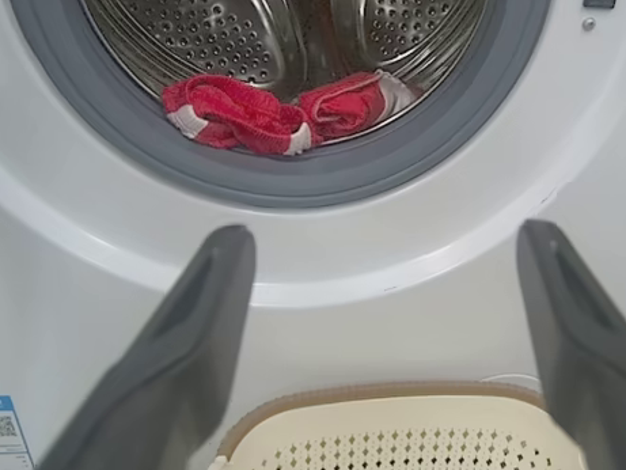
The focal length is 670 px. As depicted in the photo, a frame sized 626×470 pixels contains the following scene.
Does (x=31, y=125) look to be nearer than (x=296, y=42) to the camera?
Yes

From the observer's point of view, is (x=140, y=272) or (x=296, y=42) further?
(x=296, y=42)

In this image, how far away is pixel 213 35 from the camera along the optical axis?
760 mm

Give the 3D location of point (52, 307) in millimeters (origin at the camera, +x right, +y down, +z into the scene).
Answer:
(-185, 51, 504)

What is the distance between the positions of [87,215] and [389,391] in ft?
0.89

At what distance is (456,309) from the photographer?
1.723 ft

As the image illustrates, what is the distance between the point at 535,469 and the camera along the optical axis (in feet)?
1.85

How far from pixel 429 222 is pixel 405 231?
0.065ft

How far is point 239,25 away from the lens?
0.76m

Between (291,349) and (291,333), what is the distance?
17 mm

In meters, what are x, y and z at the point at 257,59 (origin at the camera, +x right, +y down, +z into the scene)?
(-0.067, -0.209, 0.777)

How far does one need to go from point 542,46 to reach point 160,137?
266 mm

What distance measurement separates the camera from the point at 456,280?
508mm

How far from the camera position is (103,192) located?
1.538ft

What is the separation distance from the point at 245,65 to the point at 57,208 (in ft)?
1.18

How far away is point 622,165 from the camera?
0.45 m

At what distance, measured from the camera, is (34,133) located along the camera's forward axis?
44.1 cm

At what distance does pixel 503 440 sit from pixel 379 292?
0.18 metres

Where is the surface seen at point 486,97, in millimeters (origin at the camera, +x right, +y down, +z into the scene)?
(119, -93, 435)

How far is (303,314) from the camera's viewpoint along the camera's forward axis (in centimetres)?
51.8
